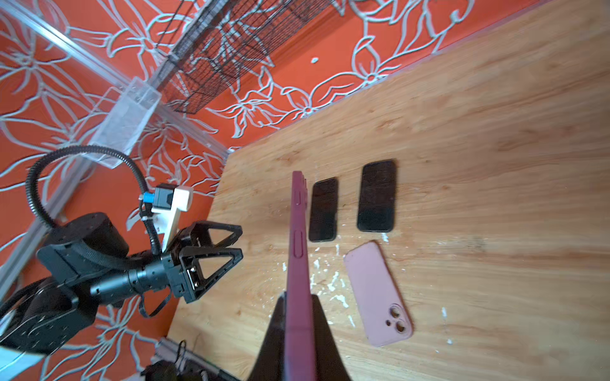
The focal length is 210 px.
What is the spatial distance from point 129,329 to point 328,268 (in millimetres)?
695

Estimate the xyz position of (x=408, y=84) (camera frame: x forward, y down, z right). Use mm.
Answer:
(536, -235, 277)

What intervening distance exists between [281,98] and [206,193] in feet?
1.724

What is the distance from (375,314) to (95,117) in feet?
3.188

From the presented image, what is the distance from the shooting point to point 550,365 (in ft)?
0.784

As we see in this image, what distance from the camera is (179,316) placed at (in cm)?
72.8

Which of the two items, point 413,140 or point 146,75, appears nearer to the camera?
point 413,140

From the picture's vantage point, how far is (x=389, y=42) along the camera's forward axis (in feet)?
1.795

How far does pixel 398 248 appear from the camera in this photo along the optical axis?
0.389 metres

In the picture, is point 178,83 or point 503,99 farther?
point 178,83

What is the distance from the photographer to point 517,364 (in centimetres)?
25.3

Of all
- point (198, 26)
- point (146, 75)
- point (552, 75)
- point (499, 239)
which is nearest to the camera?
point (499, 239)

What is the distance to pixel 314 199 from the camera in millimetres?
555

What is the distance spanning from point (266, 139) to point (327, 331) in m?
0.842

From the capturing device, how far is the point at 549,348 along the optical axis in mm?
244

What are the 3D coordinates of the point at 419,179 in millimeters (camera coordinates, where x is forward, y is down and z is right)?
(417, -8, 238)

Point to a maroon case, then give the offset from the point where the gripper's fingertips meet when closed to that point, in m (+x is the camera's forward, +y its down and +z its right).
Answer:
(299, 231), offset (0.005, -0.030, 0.001)

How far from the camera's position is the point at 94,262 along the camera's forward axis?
10.92 inches
